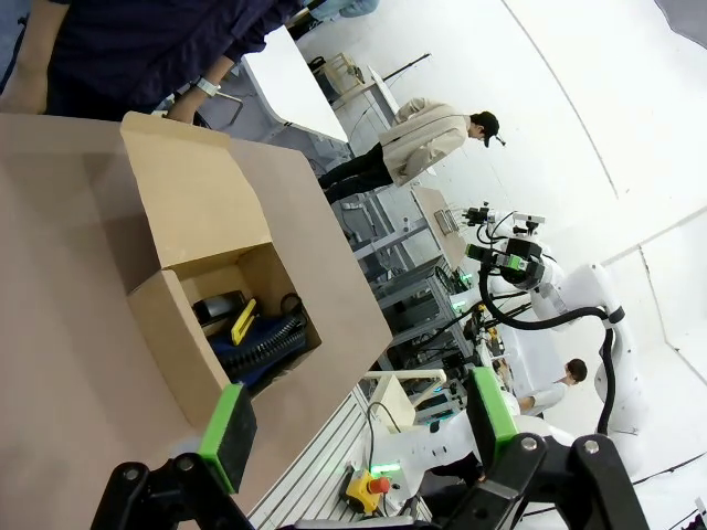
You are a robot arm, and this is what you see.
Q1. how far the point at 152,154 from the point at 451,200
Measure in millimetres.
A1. 3861 mm

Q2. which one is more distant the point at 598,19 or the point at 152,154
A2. the point at 598,19

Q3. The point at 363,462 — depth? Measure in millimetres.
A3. 945 mm

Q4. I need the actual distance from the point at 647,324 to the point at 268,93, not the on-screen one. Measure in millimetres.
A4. 4307 mm

